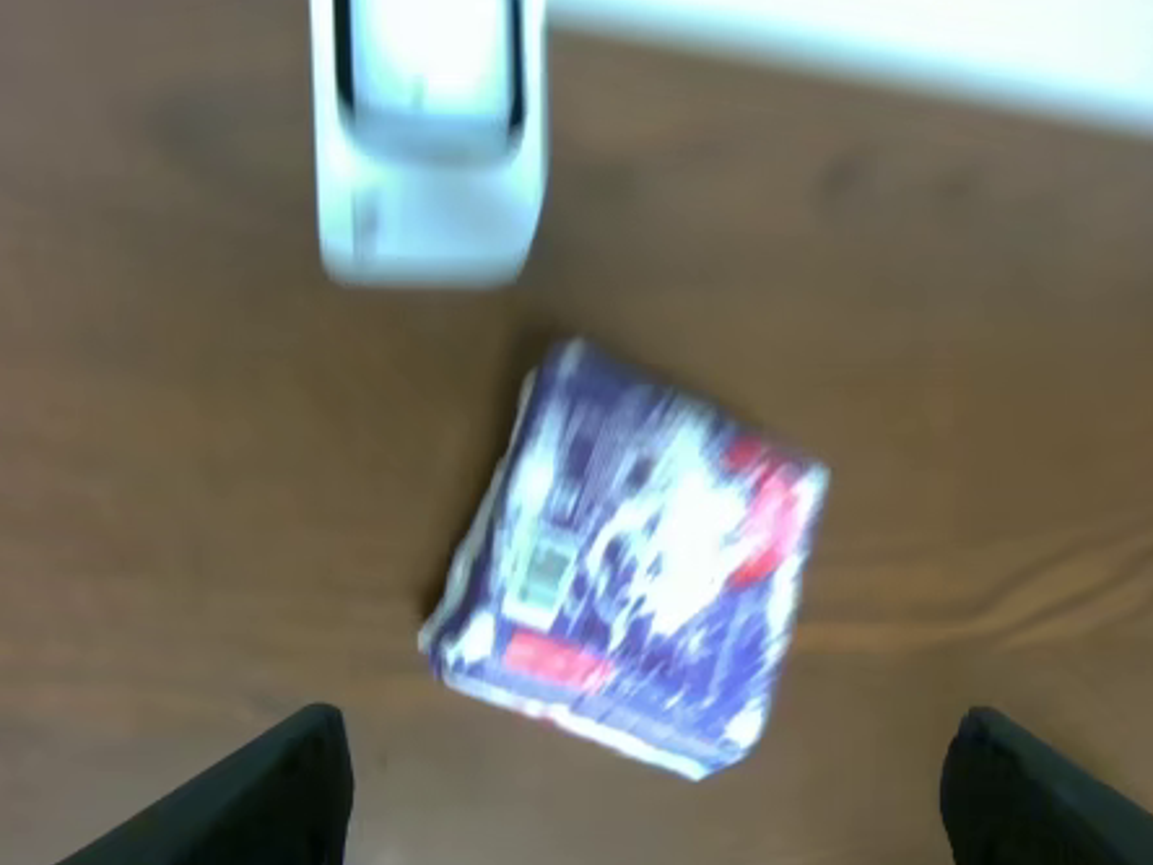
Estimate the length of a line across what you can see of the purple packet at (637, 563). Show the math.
True span ≈ 12.5 cm
Edges: (484, 500), (788, 627)
Apparent span = √((788 - 484)² + (627 - 500)²) = 329 px
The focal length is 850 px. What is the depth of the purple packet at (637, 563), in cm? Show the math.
Distance = focal length · true span / apparent span = 850 · 12.5 / 329 = 32.3 cm
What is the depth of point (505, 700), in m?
0.314
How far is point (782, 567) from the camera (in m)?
0.327
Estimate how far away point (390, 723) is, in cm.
32.0
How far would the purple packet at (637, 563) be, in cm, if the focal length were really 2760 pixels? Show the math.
Distance = focal length · true span / apparent span = 2760 · 12.5 / 329 = 104.9 cm
